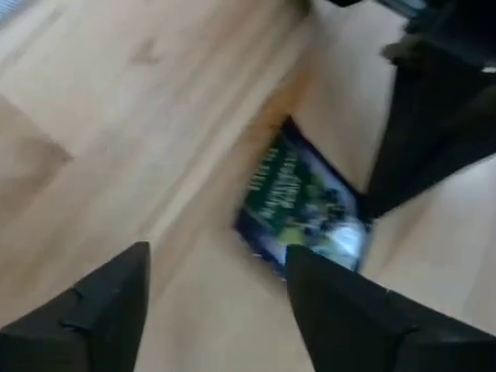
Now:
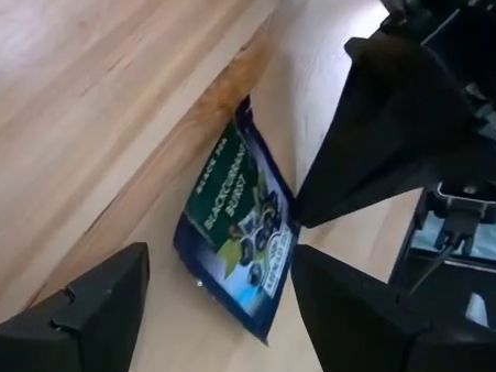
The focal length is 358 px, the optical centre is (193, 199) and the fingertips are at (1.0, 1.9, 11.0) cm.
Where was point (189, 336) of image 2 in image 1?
[250, 301]
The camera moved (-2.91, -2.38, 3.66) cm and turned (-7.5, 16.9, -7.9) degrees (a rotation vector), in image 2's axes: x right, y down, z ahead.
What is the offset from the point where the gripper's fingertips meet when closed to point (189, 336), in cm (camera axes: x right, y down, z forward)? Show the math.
Same point in image 1: (250, 301)
Lens distortion: small
With the camera's turn undone = (250, 301) rotated by (7.5, -16.9, 7.9) degrees = (133, 251)
Disparity in y = 251 - 336 = -85 px
Pixels from centre = 251 - 199 = 52 px
Depth = (focal length × move down - pixels from centre × move ahead) / disparity = (358 × (-2.38) - 52 × 3.66) / (-85) = (-852.04 - 190.32) / (-85) = -1042.36 / (-85) = 12.3 cm
Right of the camera = (x - centre x) × depth / focal length = (189 - 193) × 12.3 / 358 = -0.1 cm
Down from the camera = (y - centre y) × depth / focal length = (336 - 199) × 12.3 / 358 = 4.7 cm
Offset = (right, down, depth) - fingertips = (-0.1, 4.7, 12.3) - (1.0, 1.9, 11.0) = (-1.1, 2.8, 1.3) cm
Between the fingers? no
